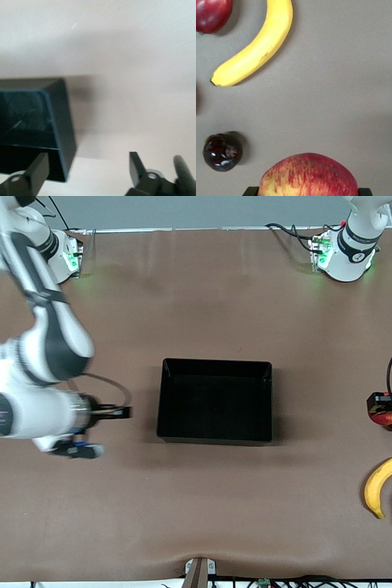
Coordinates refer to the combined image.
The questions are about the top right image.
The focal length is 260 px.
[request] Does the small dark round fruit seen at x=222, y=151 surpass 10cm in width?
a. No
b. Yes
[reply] a
